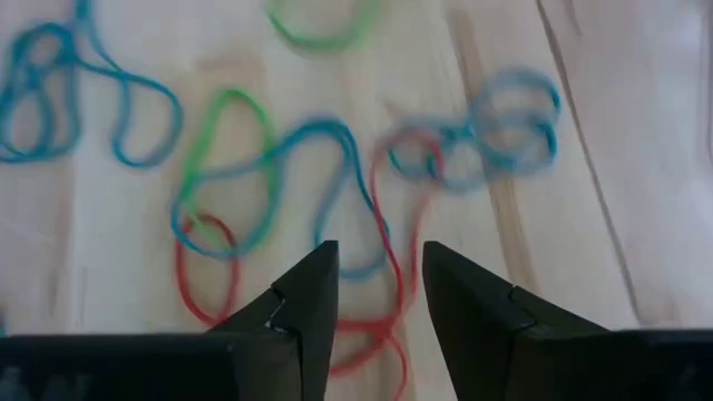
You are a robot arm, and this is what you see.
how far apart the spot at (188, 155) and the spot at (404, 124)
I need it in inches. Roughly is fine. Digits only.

4

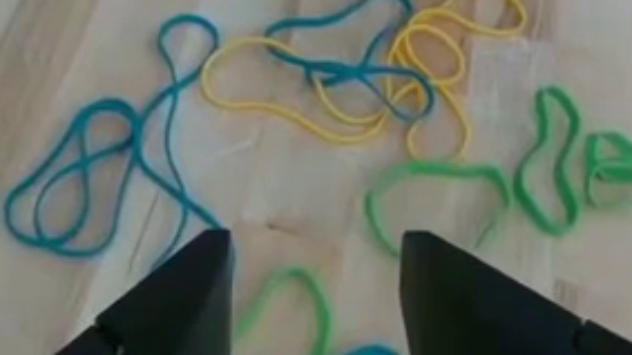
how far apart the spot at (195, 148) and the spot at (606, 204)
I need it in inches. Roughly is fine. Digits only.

7

